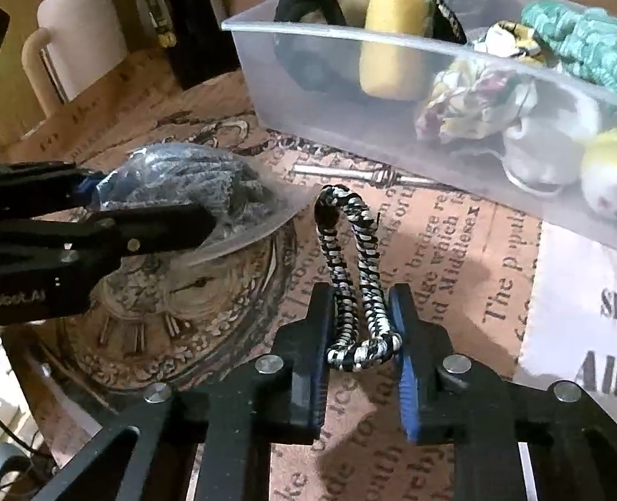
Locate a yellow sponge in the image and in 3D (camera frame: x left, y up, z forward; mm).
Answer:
(391, 50), at (-32, 81, 128)

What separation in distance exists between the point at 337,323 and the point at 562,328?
0.089 metres

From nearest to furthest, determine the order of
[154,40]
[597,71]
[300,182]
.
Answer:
[597,71] → [300,182] → [154,40]

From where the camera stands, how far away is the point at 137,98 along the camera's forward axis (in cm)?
33.2

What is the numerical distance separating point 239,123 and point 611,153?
0.226 metres

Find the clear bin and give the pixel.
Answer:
(485, 176)

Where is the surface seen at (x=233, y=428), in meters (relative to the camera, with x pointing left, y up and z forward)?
(0.015, -0.035, 0.064)

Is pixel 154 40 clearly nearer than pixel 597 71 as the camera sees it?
No

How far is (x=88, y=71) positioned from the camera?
0.929 feet

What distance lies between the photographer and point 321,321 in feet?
0.325

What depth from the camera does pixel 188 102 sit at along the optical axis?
0.285 meters

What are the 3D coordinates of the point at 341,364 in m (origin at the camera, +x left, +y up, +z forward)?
(-0.009, -0.033, 0.101)

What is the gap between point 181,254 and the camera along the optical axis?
0.523ft

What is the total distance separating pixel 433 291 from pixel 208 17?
1.002ft

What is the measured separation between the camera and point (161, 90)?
0.340 m

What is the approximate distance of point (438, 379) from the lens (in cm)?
7.7

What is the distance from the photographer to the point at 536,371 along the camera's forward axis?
0.107 m

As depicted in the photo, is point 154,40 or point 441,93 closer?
point 441,93

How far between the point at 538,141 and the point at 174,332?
6.59 inches
